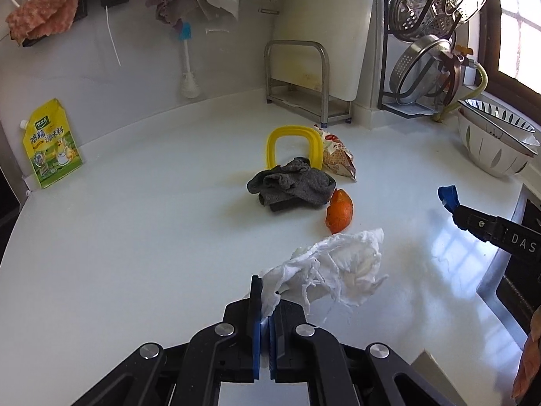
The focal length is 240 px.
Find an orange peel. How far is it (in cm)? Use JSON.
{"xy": [340, 211], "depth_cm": 22.5}
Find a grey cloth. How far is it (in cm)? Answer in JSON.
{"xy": [291, 188], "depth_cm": 23.3}
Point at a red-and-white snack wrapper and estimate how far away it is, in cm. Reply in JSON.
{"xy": [336, 155], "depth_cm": 29.3}
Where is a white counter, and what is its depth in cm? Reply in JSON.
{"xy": [127, 234], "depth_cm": 24.9}
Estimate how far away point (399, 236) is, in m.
0.23
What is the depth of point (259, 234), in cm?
23.9
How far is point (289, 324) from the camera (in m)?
0.08
